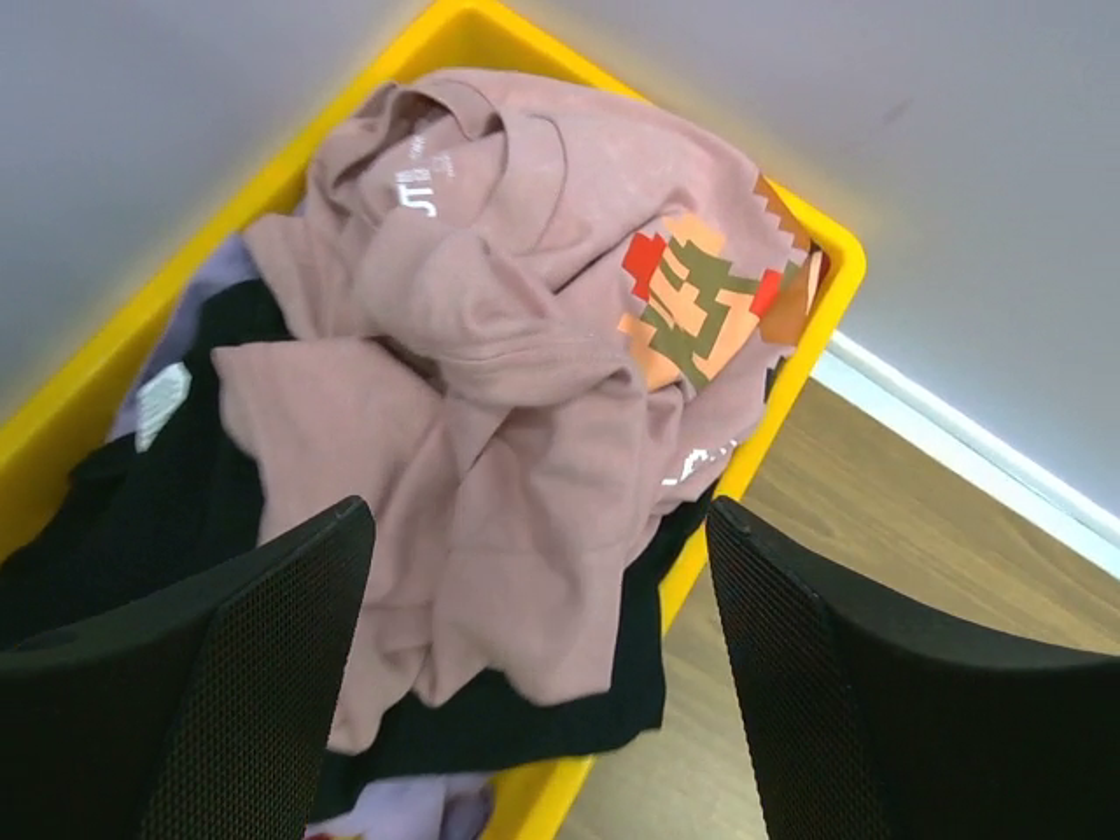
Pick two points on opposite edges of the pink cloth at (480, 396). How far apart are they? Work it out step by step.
True size ≈ 25.8 cm
Edges: (372, 740), (578, 86)
Size in the image = √((578 − 372)² + (740 − 86)²) = 686 px
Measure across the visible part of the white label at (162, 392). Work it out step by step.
True size ≈ 2.8 cm
Edges: (136, 428), (183, 365)
Size in the image = √((183 − 136)² + (428 − 365)²) = 79 px
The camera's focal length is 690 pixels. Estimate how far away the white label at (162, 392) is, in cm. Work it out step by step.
Distance = focal length × true size ÷ size in the image = 690 × 2.8 ÷ 79 = 24.5 cm
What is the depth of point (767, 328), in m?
0.27
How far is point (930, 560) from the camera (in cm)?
35.7
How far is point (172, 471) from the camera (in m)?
0.23
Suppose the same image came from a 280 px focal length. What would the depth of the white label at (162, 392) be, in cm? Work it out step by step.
Distance = focal length × true size ÷ size in the image = 280 × 2.8 ÷ 79 = 9.9 cm
